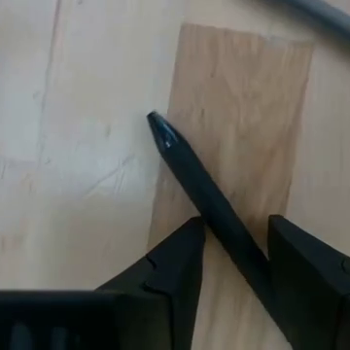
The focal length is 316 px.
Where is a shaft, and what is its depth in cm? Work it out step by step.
Pixel: (230, 237)
Opposite edges: (150, 113), (274, 296)
Apparent size = √((274 - 150)² + (296 - 113)²) = 221 px
Physical size ≈ 6.6 cm
Depth = focal length · physical size / apparent size = 316 · 6.6 / 221 = 9.4 cm
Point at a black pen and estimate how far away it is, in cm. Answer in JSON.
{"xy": [196, 185], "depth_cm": 9.0}
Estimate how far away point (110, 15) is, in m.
0.09
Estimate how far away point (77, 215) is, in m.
0.10
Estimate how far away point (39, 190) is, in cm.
9.6
